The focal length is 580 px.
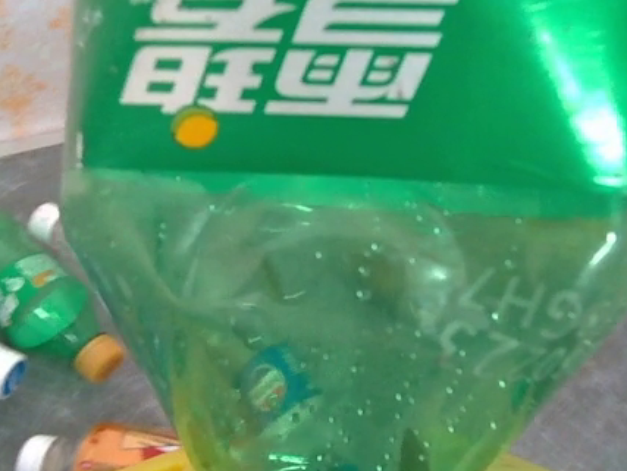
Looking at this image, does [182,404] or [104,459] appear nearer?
[182,404]

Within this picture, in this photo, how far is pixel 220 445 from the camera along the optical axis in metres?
0.058

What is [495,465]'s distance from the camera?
2.97 inches

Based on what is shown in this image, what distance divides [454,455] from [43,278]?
387mm

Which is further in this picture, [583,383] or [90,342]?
[583,383]

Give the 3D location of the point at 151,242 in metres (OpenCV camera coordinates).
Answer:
(-0.016, 0.001, 0.056)

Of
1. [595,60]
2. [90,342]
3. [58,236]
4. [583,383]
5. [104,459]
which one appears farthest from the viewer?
[583,383]

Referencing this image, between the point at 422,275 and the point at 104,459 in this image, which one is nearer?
the point at 422,275

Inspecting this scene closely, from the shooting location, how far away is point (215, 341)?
2.18 inches

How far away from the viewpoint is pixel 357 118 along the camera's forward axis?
50mm

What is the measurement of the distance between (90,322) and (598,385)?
0.441 m

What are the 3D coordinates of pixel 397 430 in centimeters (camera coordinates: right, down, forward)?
(0.8, 1.9, 5.5)

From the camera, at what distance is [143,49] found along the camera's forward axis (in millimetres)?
53

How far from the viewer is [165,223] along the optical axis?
5.5 cm

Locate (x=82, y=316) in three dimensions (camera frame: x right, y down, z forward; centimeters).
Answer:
(-15.9, 5.6, 39.7)

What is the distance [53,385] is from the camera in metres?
0.402

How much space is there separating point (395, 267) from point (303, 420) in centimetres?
1.8

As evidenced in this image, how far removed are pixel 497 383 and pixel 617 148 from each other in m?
0.024

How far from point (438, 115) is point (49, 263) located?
1.331 feet

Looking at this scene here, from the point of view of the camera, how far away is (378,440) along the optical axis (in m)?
0.055

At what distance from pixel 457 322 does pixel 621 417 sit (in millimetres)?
542

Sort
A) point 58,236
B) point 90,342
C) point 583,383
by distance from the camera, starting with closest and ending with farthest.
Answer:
point 90,342
point 58,236
point 583,383

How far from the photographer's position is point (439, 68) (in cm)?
4.9
